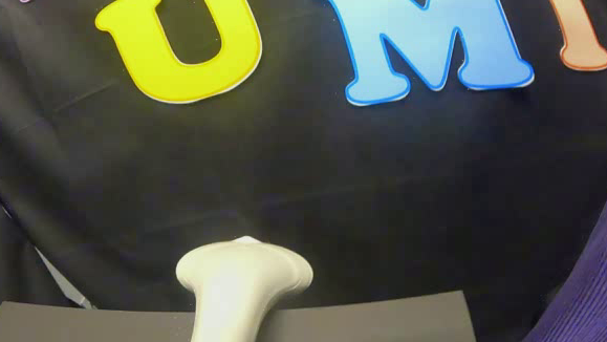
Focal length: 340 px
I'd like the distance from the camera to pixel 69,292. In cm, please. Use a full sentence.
The depth of pixel 69,292 is 73.7 cm.

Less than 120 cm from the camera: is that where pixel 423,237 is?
Yes.

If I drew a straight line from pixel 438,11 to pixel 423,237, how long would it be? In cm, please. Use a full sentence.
The 3D distance between pixel 438,11 and pixel 423,237 comes to 47.0 cm.

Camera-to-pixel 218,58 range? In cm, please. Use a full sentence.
Pixel 218,58 lies at roughly 56.6 cm from the camera.

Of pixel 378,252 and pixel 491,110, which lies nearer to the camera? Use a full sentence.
Out of pixel 378,252 and pixel 491,110, closest to the camera is pixel 491,110.

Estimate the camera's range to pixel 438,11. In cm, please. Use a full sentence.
Pixel 438,11 sits 48.1 cm from the camera.

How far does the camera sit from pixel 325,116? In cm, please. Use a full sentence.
The picture puts pixel 325,116 at a depth of 58.4 cm.

